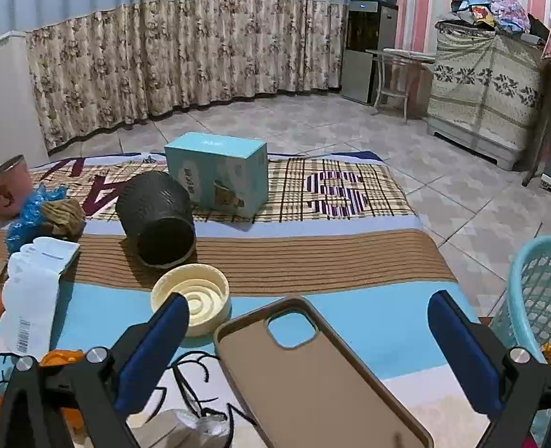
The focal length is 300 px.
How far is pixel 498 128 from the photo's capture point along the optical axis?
1441 mm

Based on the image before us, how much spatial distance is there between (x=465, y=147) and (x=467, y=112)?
28.7 centimetres

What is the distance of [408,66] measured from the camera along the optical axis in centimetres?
207.5

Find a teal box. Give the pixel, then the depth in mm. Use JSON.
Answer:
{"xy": [219, 175], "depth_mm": 300}

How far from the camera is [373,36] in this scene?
220.8 centimetres

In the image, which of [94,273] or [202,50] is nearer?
[94,273]

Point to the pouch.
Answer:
[33, 300]

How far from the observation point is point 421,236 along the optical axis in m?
0.281

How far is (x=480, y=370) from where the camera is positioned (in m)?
0.060

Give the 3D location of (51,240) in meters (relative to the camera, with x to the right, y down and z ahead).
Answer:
(-0.235, 0.021, 0.246)

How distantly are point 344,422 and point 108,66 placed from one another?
2.420 meters

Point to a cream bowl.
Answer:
(192,300)

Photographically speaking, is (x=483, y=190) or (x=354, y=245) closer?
(x=354, y=245)

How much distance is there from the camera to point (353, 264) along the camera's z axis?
256 mm

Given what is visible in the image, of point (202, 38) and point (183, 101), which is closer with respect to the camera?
point (202, 38)

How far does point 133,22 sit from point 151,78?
489 millimetres

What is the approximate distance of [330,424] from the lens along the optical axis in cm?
14.5

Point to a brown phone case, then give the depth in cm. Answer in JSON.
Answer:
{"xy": [320, 402], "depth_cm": 15.8}

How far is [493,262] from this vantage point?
89.1 cm

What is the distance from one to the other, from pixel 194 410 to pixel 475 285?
0.979 metres

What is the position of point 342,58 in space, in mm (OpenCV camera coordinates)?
(640, -1646, 2592)
